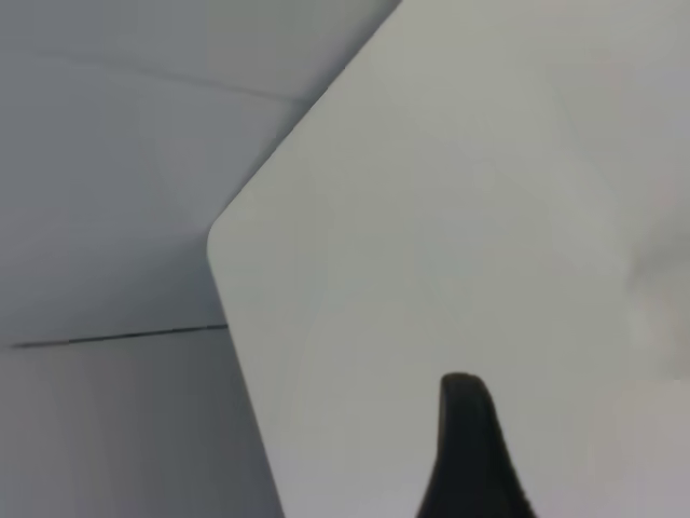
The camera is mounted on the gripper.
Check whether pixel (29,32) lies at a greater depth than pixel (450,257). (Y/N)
N
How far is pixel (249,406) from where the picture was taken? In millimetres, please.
about 886 millimeters
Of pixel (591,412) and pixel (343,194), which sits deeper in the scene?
pixel (343,194)
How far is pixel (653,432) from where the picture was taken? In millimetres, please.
about 355 millimeters
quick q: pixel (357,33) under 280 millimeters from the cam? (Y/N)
N
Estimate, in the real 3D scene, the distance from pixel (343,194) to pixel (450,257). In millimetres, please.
about 119 millimeters
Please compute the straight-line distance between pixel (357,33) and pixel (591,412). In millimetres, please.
about 324 millimeters
